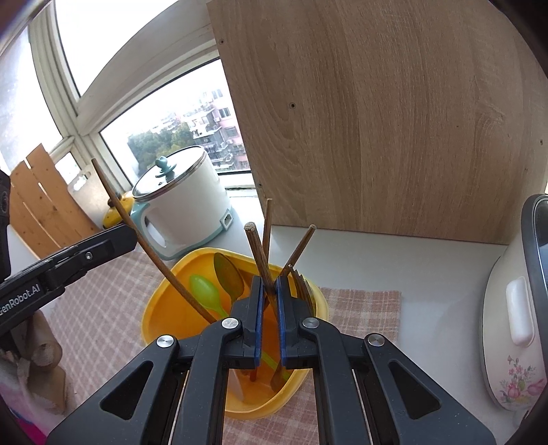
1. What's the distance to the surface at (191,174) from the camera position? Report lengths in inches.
12.8 in.
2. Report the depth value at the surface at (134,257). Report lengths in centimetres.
Roughly 44.4 cm.
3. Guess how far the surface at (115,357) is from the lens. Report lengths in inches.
I'd estimate 10.4 in.
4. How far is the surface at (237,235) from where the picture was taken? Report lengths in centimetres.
40.3 cm, roughly.
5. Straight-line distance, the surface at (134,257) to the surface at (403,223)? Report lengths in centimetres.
Roughly 57.6 cm in a straight line.
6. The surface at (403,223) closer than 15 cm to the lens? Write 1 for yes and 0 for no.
0
